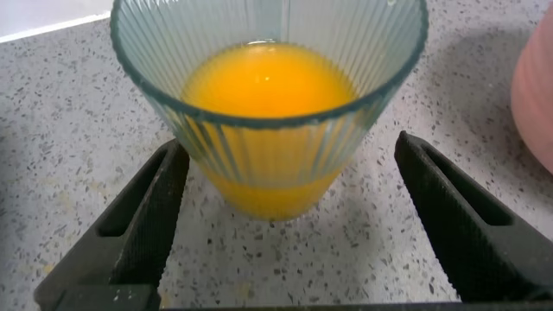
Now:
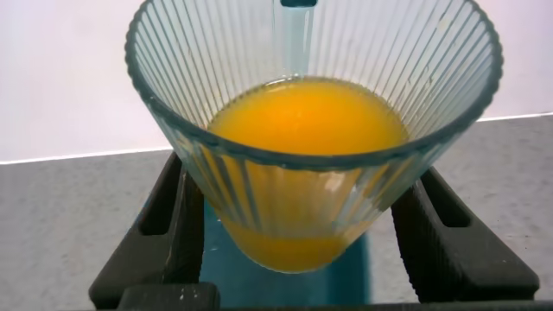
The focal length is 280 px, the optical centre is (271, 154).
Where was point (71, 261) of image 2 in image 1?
out of view
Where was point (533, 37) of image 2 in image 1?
out of view
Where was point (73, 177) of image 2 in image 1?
out of view
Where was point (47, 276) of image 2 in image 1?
out of view
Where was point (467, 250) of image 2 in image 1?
on the gripper
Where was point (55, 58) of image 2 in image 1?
out of view
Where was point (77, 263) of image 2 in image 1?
out of view
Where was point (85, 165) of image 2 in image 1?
out of view
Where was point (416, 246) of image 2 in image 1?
on the gripper
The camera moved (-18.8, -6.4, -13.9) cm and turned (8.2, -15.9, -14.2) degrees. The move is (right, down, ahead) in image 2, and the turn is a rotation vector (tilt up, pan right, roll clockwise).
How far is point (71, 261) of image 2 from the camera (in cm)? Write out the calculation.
Match in image 1: out of view, so can't triangulate
Depth by eye ≈ 34.7 cm
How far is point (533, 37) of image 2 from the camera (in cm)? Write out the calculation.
Match in image 1: out of view, so can't triangulate
Depth by eye ≈ 31.0 cm
